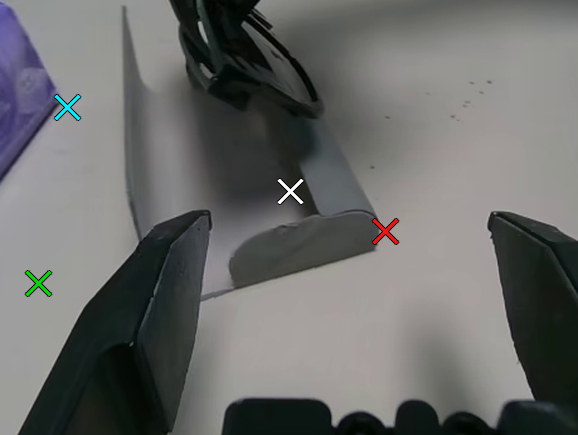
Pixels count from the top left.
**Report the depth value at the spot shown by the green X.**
Approximately 8.0 inches.

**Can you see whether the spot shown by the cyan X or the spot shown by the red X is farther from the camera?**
The spot shown by the cyan X.

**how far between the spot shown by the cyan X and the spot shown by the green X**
Approximately 5.2 inches.

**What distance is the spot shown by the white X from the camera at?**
Approximately 8.7 inches.

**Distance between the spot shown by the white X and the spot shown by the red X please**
Approximately 1.9 inches.

